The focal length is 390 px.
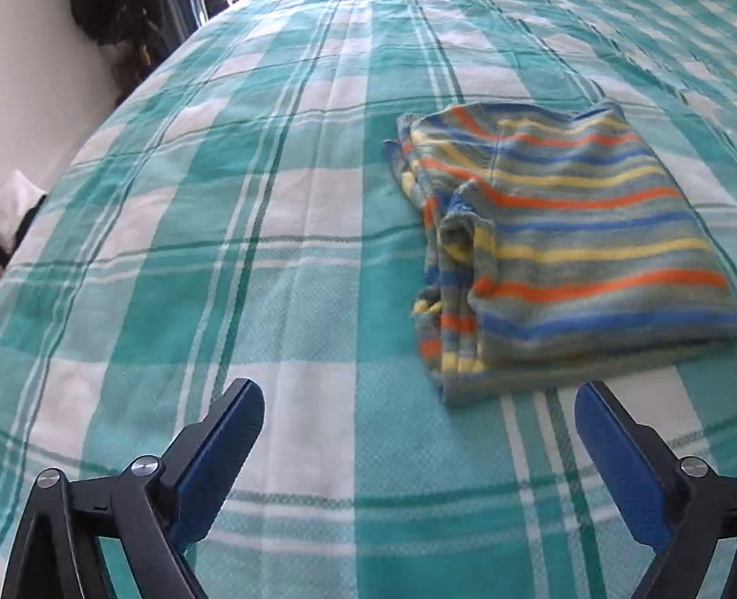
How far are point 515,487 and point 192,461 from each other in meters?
0.126

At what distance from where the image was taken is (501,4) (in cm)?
59.1

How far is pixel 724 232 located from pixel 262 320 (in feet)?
1.109

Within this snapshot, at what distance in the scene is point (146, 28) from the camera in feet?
4.735

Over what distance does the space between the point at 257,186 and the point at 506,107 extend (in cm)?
22.9

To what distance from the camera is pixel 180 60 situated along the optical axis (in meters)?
0.556

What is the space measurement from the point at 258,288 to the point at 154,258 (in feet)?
0.333

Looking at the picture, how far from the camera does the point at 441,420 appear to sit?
0.170 meters

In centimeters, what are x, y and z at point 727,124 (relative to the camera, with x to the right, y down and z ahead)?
(45.1, -21.9, 30.4)

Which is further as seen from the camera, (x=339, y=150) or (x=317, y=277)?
(x=339, y=150)

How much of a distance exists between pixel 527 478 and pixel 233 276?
0.677 ft

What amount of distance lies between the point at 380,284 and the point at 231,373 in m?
0.100

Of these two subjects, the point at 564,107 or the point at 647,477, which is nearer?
the point at 647,477

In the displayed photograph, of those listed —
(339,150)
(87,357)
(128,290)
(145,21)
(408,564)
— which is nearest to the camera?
(408,564)

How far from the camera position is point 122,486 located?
0.065 meters

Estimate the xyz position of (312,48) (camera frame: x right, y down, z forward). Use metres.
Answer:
(-0.093, -0.363, 0.487)

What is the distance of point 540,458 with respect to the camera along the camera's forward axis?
14.7cm

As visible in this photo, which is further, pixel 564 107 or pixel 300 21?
pixel 300 21

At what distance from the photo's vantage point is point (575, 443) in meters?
0.147

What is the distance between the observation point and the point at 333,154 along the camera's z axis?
1.029 ft

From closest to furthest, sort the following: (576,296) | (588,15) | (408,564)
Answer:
1. (408,564)
2. (576,296)
3. (588,15)

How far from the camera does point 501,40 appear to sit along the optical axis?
0.446m

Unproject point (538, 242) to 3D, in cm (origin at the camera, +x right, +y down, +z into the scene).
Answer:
(10.2, -3.4, 21.8)
